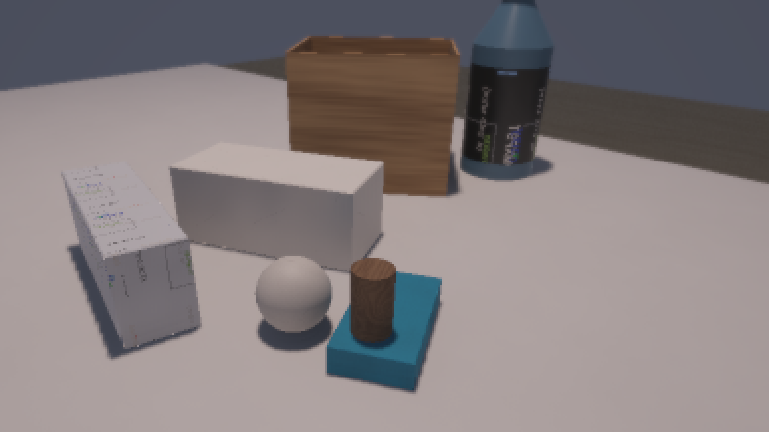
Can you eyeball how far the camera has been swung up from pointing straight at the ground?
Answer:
66°
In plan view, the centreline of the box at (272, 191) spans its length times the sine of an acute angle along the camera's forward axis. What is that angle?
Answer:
17°
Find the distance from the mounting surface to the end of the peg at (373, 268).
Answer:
3.4 cm
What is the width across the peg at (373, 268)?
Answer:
2.1 cm
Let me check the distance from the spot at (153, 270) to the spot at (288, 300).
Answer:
6.7 cm
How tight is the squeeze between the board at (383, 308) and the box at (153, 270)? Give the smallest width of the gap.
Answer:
7.5 cm
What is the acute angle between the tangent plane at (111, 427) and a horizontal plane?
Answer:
0°
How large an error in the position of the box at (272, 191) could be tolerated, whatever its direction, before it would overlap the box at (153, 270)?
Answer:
2.2 cm
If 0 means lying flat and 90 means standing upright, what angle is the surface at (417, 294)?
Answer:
0°
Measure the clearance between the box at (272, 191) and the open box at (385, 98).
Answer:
5.3 cm
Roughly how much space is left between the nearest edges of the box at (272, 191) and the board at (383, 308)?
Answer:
2.2 cm
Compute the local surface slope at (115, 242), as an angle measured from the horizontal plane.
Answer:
1°
